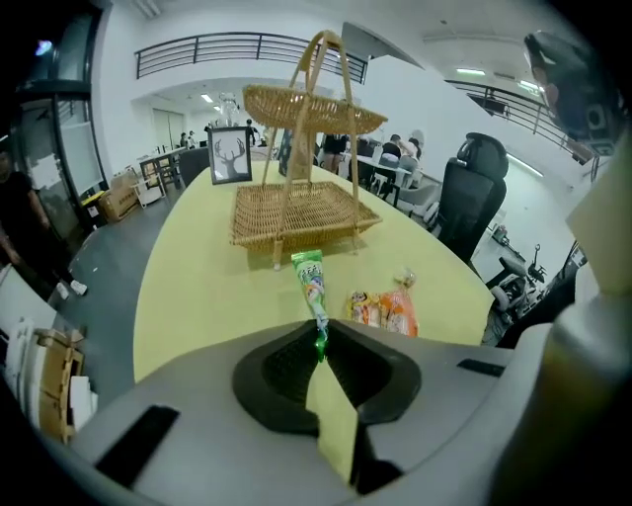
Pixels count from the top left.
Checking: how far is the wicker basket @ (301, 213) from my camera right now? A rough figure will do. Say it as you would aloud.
Thirty-two centimetres.
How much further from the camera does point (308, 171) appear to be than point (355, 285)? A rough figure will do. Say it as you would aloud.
Thirty-three centimetres.
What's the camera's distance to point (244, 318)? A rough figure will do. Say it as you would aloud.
Sixteen centimetres.
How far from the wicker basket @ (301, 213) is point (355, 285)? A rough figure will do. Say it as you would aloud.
Nineteen centimetres.
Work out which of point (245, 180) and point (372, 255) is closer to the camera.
Point (372, 255).
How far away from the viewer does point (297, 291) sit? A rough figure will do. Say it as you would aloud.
Twenty centimetres.
